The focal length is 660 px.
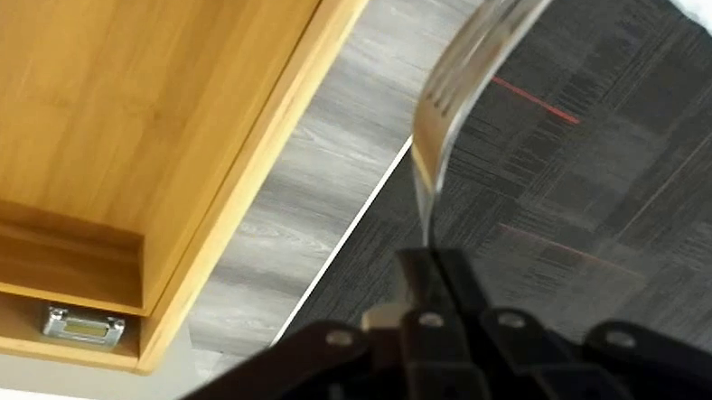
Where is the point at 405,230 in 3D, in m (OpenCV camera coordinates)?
(0.111, 0.071, 1.532)

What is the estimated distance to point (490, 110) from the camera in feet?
4.65

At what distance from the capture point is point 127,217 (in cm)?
39.6

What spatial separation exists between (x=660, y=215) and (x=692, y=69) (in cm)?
42.2

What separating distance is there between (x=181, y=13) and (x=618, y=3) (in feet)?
4.07

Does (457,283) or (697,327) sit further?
(697,327)

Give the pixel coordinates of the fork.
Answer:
(452, 103)

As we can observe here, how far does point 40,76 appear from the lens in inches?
13.14

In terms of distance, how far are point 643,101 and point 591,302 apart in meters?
0.64

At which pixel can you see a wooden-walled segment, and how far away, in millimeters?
(93, 81), 345 millimeters

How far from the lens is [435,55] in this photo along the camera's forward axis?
129.8 centimetres

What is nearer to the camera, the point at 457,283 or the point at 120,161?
the point at 457,283

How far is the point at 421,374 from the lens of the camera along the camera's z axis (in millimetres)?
102

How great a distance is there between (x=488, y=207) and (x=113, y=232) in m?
1.26

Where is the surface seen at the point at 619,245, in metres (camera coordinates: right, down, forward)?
(0.701, 0.123, 1.818)

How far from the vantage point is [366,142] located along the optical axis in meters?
1.35

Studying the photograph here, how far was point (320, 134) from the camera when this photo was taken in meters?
1.31

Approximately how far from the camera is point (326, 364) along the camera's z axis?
112 mm

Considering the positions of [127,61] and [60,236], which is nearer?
[127,61]
